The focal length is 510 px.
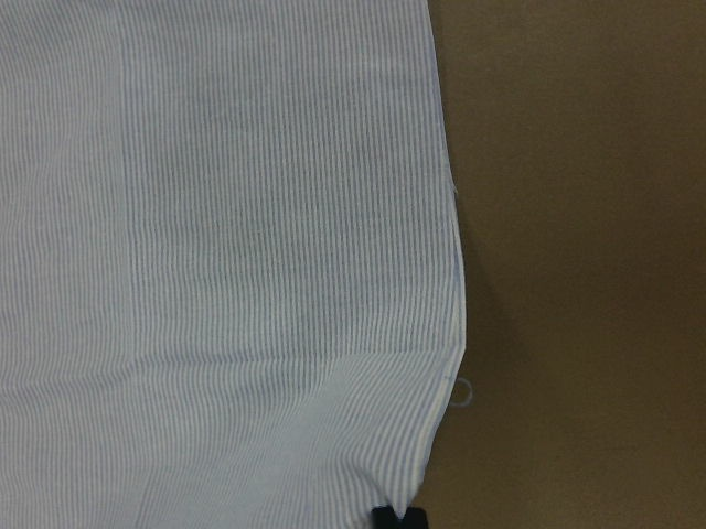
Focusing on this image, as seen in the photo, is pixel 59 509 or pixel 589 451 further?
pixel 59 509

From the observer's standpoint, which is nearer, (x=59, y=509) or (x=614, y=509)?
(x=614, y=509)

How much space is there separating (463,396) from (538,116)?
12.7 cm

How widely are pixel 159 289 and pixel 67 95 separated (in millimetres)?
107

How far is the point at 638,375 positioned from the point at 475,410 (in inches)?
2.73

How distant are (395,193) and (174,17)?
0.135 metres

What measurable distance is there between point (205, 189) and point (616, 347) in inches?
7.70

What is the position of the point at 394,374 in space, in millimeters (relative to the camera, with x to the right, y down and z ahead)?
(16, 46, 209)

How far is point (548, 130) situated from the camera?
22.2 centimetres

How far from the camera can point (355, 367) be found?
221 millimetres

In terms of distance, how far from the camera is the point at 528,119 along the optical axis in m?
0.223

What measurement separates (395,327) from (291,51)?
135 mm

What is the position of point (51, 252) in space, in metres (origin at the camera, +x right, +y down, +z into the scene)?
(-0.148, -0.005, 0.249)

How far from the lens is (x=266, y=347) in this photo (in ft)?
0.765

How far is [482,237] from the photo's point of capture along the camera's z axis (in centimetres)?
22.5

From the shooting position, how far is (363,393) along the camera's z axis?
201 mm

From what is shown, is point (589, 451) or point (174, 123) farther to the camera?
point (174, 123)

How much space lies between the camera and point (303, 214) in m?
0.234

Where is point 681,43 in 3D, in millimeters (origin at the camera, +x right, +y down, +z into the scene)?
(138, -93, 215)

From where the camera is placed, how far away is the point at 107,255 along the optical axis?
245 mm

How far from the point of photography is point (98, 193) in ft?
0.809
